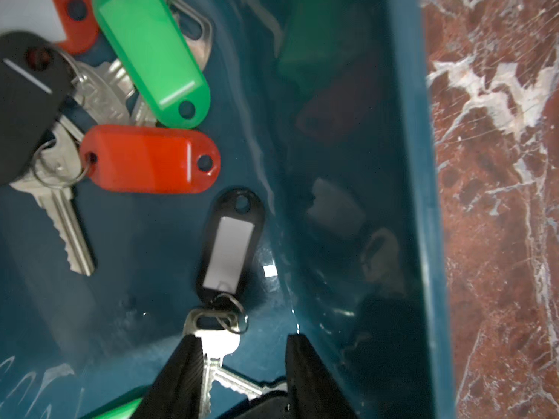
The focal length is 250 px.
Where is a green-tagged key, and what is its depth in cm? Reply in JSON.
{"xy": [133, 16], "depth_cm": 8.0}
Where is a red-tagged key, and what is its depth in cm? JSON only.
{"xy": [156, 160], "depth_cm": 9.1}
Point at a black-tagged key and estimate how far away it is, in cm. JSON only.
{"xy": [5, 116], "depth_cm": 8.1}
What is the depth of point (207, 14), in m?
0.088
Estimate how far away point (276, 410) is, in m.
0.124
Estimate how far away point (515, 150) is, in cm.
13.1
